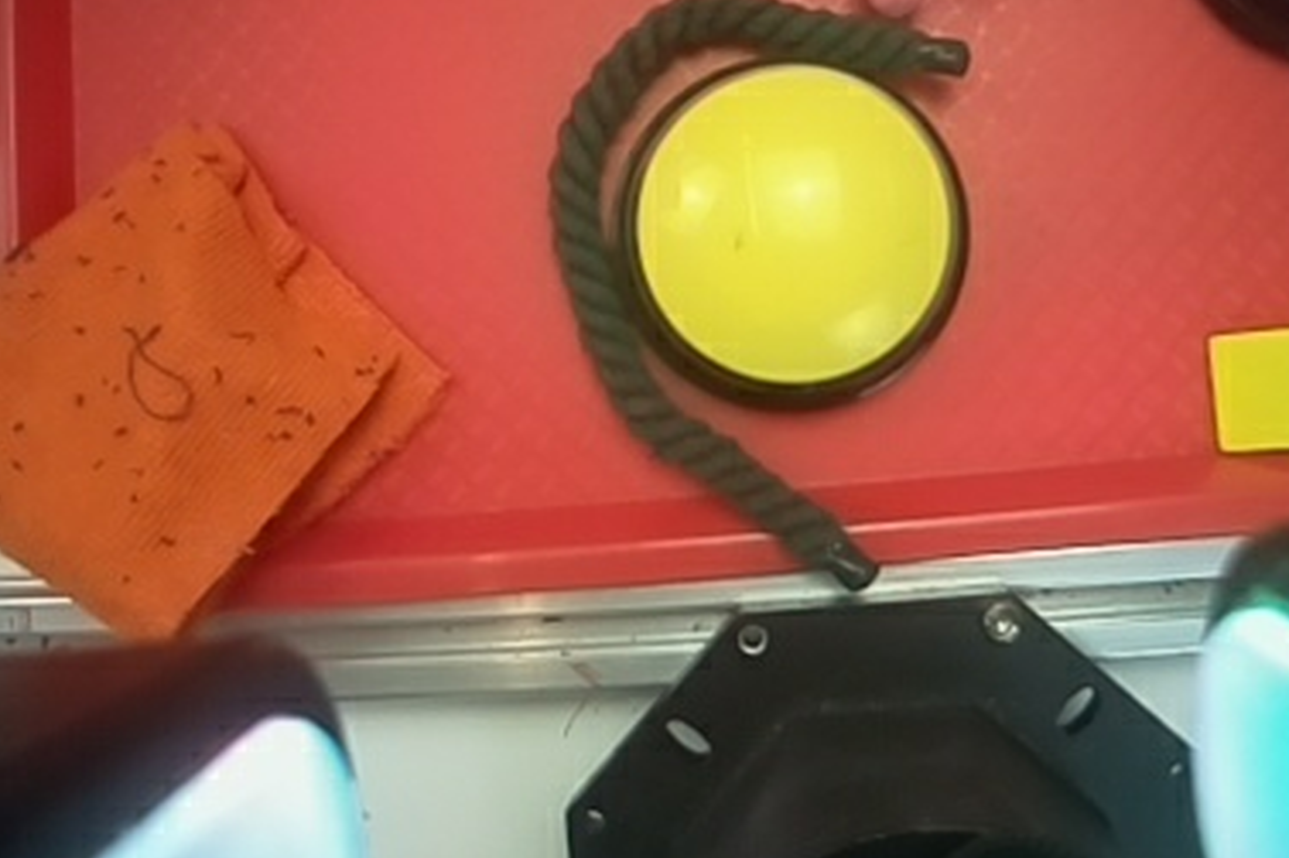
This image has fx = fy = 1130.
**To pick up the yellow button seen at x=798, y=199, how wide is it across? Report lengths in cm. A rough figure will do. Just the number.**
7

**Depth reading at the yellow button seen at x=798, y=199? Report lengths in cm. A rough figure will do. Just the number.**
25

